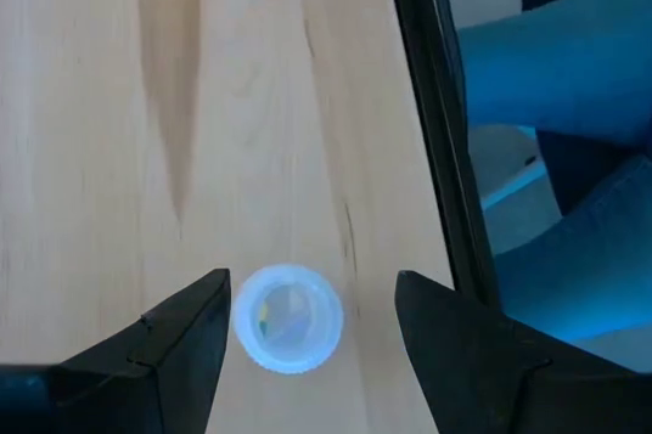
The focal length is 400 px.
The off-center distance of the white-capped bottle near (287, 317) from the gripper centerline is 0.9 centimeters to the left.
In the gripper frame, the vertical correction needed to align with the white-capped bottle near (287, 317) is 1.0 centimeters down.
